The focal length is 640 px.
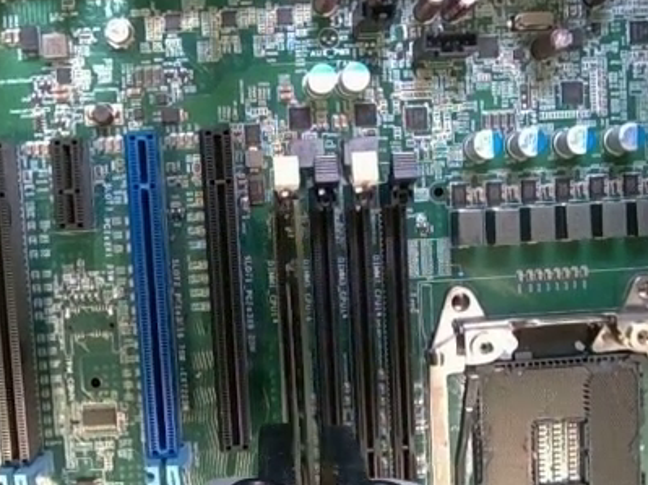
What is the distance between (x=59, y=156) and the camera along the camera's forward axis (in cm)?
17.1

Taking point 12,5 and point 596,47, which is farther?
point 596,47

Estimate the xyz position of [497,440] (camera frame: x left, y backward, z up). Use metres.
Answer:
(-0.051, -0.194, -0.059)

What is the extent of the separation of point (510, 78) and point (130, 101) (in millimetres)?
110

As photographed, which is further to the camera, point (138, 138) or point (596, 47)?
point (596, 47)

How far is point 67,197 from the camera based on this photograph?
6.73 inches

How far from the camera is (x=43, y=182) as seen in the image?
17.7 cm

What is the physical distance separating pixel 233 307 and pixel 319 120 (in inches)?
2.33

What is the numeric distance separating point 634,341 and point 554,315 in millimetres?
23

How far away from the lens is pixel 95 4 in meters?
0.18

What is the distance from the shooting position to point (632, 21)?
0.651 ft

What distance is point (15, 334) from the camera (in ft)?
0.57

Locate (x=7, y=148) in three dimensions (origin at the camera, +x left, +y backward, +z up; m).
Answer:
(0.088, -0.170, 0.026)

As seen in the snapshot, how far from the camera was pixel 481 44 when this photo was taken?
0.632 feet

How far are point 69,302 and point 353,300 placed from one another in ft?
0.27

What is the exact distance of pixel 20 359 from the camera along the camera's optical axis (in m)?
0.17

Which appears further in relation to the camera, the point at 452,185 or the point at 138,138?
the point at 452,185

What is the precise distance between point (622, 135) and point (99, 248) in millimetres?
152

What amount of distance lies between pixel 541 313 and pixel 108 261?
12.9cm

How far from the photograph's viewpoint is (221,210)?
7.08 inches

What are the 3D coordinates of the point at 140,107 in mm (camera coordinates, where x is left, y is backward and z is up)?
(53, -180, 39)
